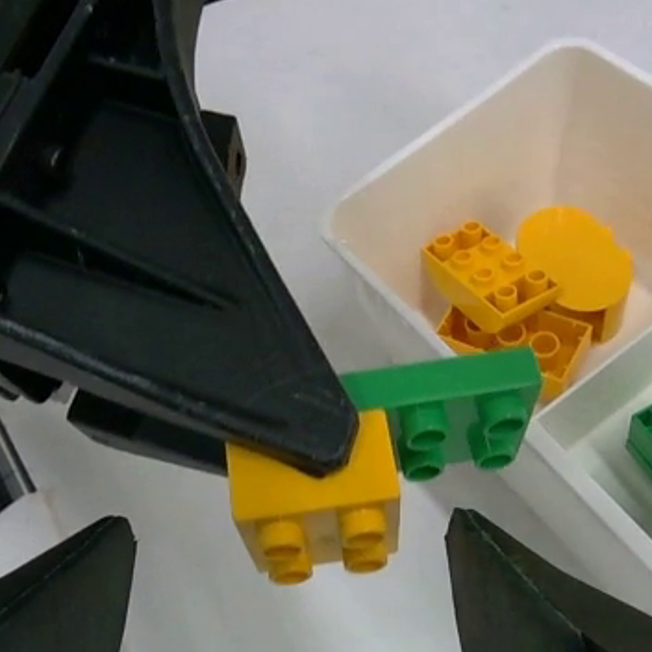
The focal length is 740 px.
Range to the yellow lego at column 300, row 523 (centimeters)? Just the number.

13.9

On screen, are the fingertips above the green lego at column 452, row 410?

no

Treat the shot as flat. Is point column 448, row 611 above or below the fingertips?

below

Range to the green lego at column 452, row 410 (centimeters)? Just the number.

14.7

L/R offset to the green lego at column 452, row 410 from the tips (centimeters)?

right: 3.3

